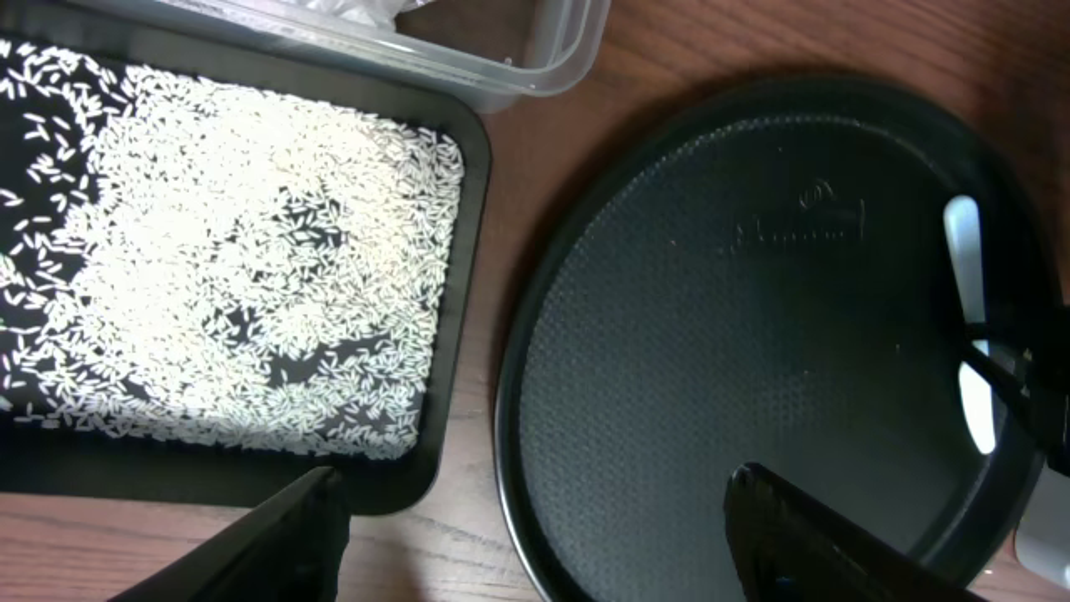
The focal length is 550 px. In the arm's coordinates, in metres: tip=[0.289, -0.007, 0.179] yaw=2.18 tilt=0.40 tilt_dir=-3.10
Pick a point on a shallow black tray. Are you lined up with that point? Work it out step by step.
Shallow black tray: pixel (460, 301)
Where the gripper would land: (458, 324)
Error right in the image ≈ 0.002 m
Error up in the image ≈ 0.011 m
Image right, in the arm's axes = (cos(yaw), sin(yaw)) = (cos(2.18), sin(2.18)) = (-0.572, 0.820)
Image up, in the arm's axes = (-sin(yaw), cos(yaw)) = (-0.820, -0.572)
Move = error right · image right + error up · image up = 0.002 · (-0.572, 0.820) + 0.011 · (-0.820, -0.572) = (-0.010, -0.005) m
New position = tip + move = (0.289, -0.007) + (-0.010, -0.005) = (0.279, -0.012) m
Length of the move = √((-0.010)² + (-0.005)²) = 0.011 m
Lined up (within 0.02 m)? 0.011 < 0.02, so yes
